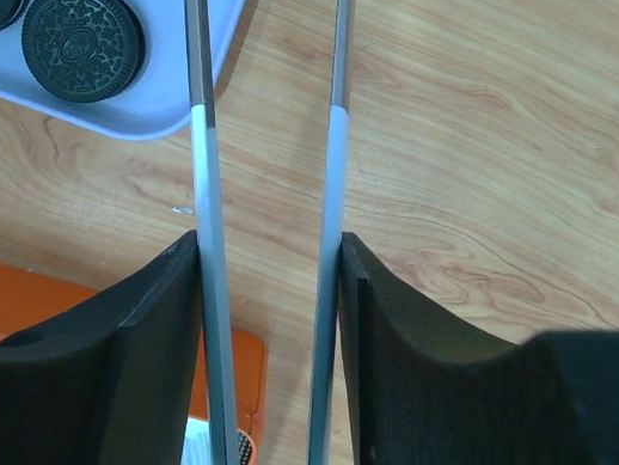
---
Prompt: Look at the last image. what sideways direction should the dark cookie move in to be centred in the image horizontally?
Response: right

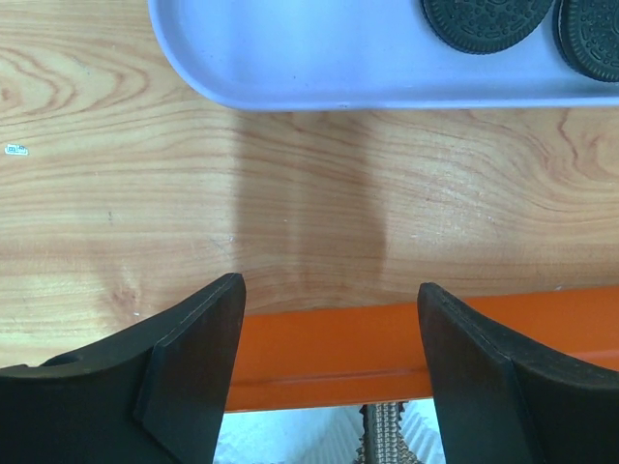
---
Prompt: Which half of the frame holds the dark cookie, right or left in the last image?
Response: right

